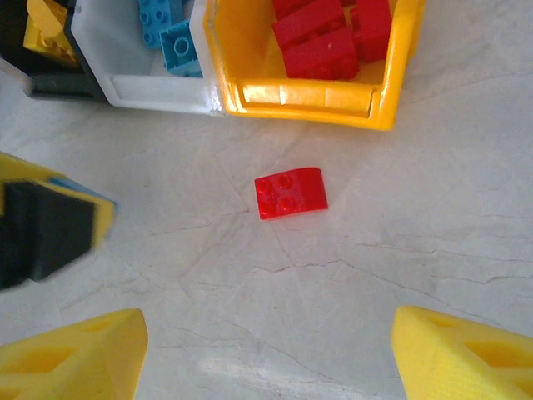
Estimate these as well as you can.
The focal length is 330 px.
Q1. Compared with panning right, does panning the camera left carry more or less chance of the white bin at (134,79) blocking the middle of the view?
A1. more

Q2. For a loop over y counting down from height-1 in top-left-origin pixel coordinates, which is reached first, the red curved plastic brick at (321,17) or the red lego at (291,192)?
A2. the red lego

